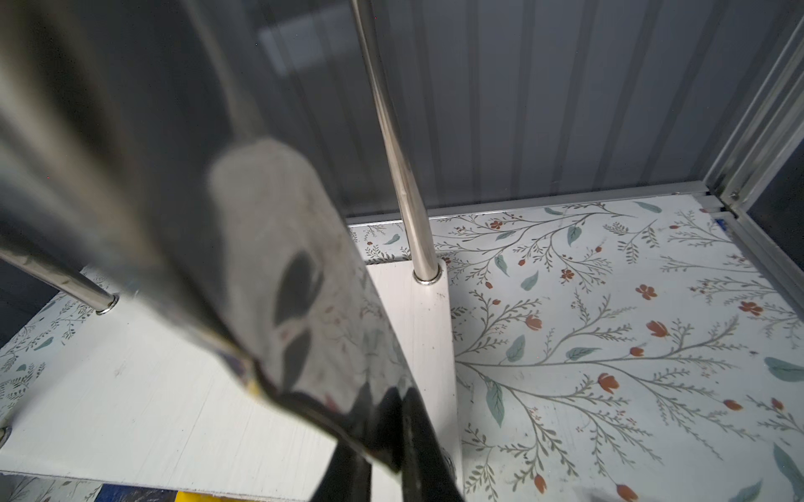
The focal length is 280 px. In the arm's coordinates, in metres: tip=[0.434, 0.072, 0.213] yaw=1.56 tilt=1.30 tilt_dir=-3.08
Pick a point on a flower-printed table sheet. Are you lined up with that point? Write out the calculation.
Flower-printed table sheet: pixel (629, 354)
Spot straight below the gripper: (444, 500)
Offset right in the picture ≈ 0.186 m
Offset up in the picture ≈ 0.089 m
Picture right, in the arm's axes = (cos(yaw), sin(yaw)) = (cos(1.56), sin(1.56)) = (0.011, 1.000)
Picture up, in the arm's axes = (-sin(yaw), cos(yaw)) = (-1.000, 0.011)
Move = offset right × picture right + offset up × picture up = 0.186 × (0.011, 1.000) + 0.089 × (-1.000, 0.011) = (-0.087, 0.187) m
New position = tip + move = (0.434, 0.072) + (-0.087, 0.187) = (0.347, 0.259) m
Length of the move = √((-0.087)² + 0.187²) = 0.206 m
Lined up (within 0.02 m)? 0.206 ≥ 0.02, so no
